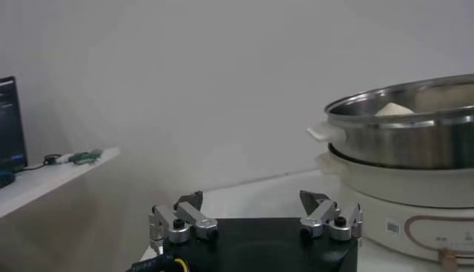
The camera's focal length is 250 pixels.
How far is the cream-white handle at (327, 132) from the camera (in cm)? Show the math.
Physical size ~ 6.2 cm
Endpoints: (307, 132), (344, 132)
Apparent size = 344 - 307 = 37 px
Depth = focal length * physical size / apparent size = 250 * 6.2 / 37 = 41.9 cm
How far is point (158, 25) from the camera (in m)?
0.675
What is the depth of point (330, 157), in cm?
42.3
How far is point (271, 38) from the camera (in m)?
0.668
